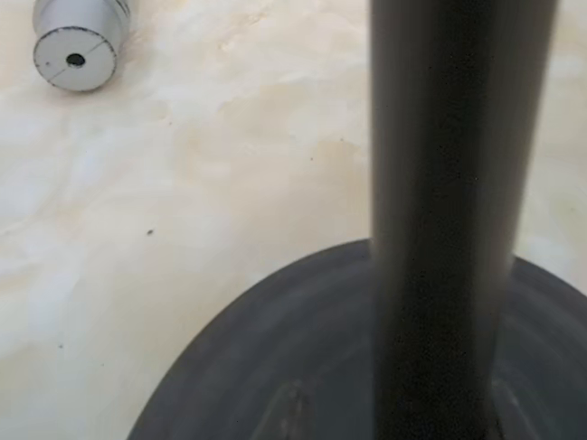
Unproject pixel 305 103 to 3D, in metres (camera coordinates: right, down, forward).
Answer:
(0.005, -0.039, 0.212)

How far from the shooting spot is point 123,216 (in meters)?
0.188

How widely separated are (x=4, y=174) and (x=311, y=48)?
0.108 m

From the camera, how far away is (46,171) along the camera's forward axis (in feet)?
0.666

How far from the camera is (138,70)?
0.233 meters

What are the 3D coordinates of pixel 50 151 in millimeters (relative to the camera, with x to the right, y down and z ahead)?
(-75, -23, 208)

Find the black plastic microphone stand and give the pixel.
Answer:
(457,113)

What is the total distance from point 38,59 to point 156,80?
1.49 inches

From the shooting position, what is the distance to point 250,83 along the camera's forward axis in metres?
0.222

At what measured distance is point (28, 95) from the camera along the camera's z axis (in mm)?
229

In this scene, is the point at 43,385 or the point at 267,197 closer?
the point at 43,385

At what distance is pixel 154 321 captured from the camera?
165mm

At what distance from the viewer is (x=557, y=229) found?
16.6cm

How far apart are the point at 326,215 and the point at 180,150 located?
0.180ft

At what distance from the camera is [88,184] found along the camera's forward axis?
0.197 m

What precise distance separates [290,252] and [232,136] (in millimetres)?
49
